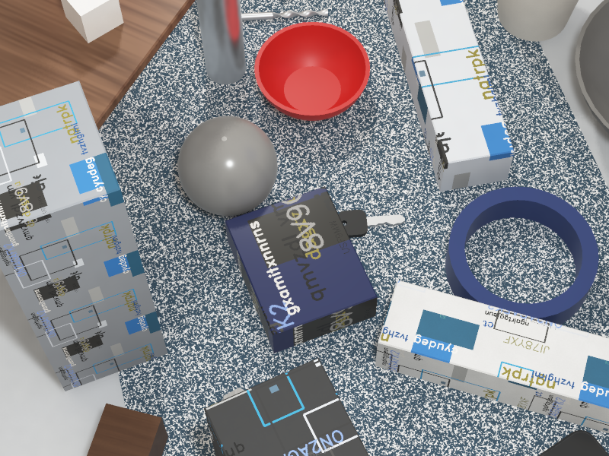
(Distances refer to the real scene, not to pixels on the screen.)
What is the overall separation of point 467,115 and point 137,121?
0.770 feet

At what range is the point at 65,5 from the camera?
689 millimetres

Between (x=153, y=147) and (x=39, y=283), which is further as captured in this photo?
(x=153, y=147)

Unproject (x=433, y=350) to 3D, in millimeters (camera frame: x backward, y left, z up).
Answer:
(-716, -78, -75)

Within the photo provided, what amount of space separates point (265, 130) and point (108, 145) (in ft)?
0.37

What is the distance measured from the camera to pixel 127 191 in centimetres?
81.8

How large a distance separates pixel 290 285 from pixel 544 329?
16.0cm

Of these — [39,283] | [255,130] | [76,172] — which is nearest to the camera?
[76,172]

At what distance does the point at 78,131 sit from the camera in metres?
0.59

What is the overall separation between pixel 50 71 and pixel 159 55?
19.7cm

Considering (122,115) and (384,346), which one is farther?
(122,115)

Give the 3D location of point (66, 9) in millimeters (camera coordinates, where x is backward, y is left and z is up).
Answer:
(-691, 139, 128)

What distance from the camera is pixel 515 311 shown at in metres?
0.74

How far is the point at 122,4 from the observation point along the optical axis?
2.322ft

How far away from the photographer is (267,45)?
2.756ft

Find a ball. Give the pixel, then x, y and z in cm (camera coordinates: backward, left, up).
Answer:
(227,166), at (-75.4, 4.9, 4.0)

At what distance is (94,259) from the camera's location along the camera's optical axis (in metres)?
0.62

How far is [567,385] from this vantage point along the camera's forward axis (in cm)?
70.4
